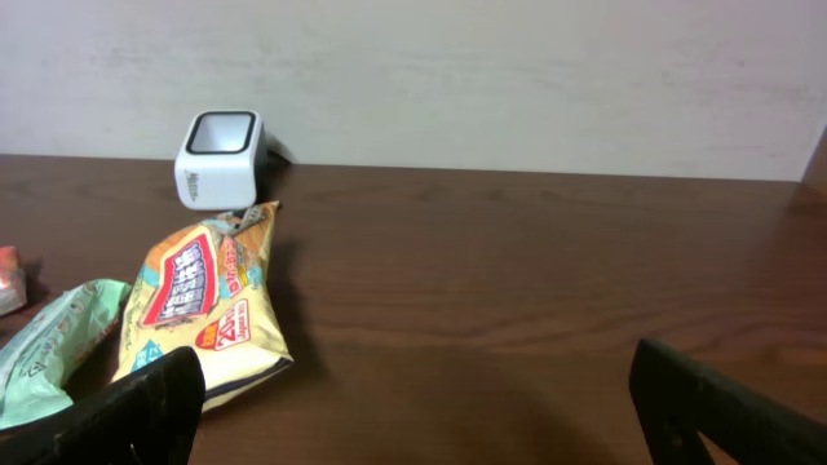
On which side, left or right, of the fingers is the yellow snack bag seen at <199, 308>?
Confirmed: left.

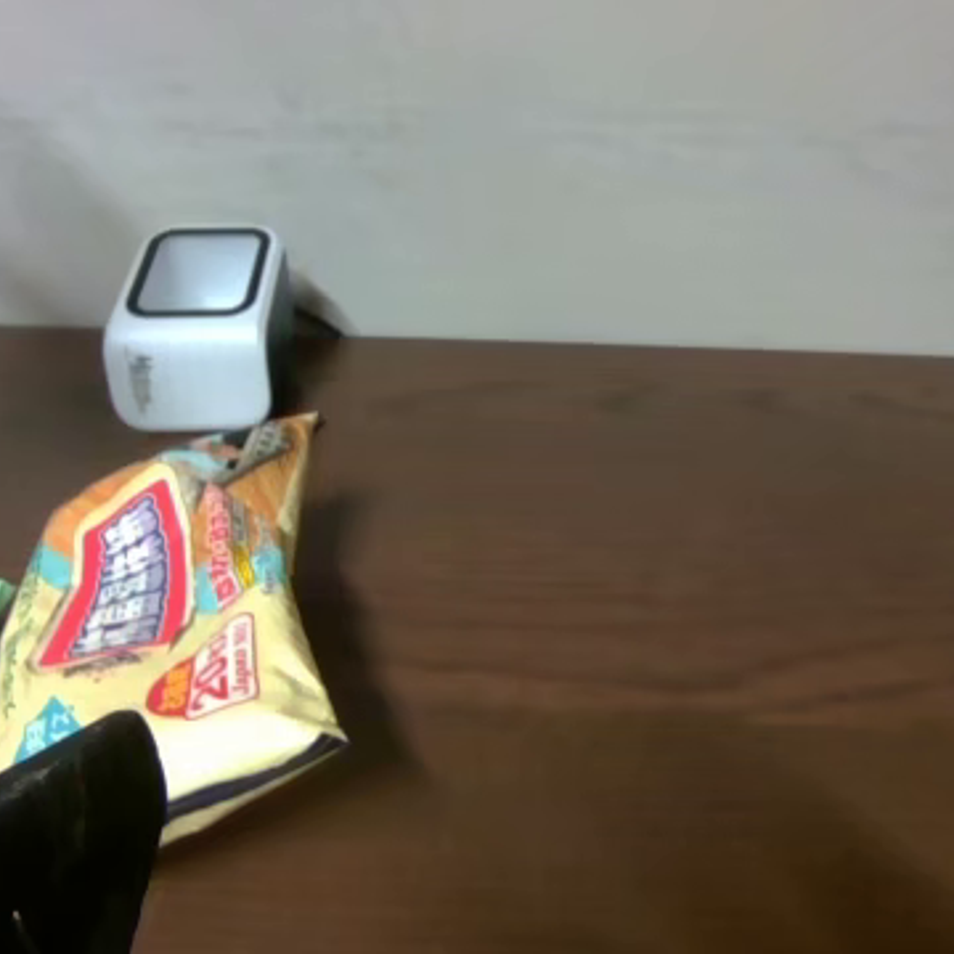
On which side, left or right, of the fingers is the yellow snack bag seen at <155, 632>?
Confirmed: left.

